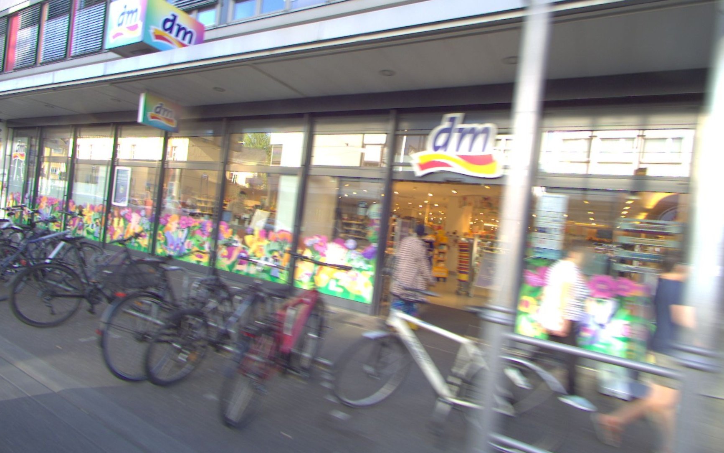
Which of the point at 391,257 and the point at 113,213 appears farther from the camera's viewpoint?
the point at 113,213

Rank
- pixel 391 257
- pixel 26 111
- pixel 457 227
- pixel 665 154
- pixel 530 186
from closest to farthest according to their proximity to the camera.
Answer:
1. pixel 530 186
2. pixel 665 154
3. pixel 391 257
4. pixel 26 111
5. pixel 457 227

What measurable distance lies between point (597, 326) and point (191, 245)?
7.62 meters

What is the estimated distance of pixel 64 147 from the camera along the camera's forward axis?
1395cm

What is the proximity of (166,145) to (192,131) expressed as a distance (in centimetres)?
96

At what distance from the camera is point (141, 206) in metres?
11.5

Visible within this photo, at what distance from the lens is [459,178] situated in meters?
5.83

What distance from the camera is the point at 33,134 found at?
1297 centimetres

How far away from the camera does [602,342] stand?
16.3ft

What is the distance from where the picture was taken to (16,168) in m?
13.5

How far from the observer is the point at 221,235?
8.37 metres

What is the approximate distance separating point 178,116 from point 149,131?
1849 millimetres

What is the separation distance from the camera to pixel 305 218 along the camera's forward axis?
7.50 metres

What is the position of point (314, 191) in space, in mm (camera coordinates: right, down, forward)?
(-886, -622, 7651)

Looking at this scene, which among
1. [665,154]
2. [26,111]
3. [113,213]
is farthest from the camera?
[26,111]

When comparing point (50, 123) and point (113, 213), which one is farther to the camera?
point (50, 123)

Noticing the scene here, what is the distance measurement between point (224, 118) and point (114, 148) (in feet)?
13.6

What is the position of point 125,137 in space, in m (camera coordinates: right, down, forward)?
(-5.93, -2.16, 10.33)

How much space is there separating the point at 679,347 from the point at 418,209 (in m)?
22.8

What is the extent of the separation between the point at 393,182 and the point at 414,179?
376 mm

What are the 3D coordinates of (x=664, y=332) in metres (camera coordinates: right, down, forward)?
(2.26, 0.76, 3.10)

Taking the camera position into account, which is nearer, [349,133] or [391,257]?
[349,133]

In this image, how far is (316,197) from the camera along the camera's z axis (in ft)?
25.4
